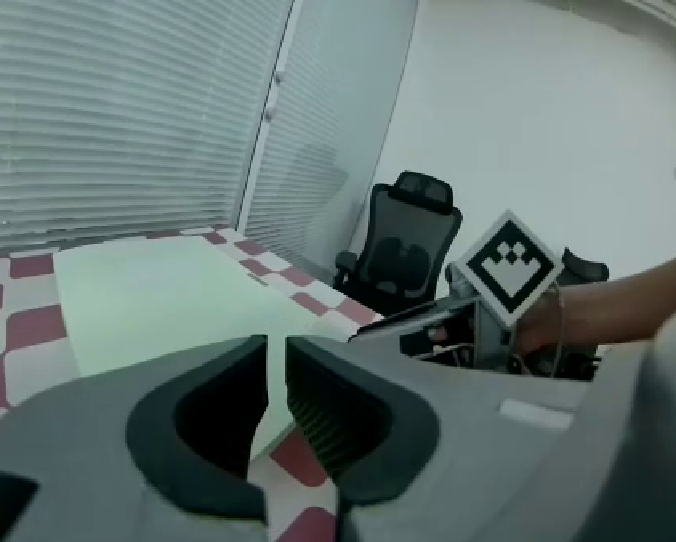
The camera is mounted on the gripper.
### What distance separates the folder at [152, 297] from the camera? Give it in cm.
22.2 cm

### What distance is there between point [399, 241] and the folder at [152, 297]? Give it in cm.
128.1 cm

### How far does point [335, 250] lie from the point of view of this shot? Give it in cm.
155.4 cm

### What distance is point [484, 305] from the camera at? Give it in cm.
20.4 cm

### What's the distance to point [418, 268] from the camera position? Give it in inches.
54.2 in

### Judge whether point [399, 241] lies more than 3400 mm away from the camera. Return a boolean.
false

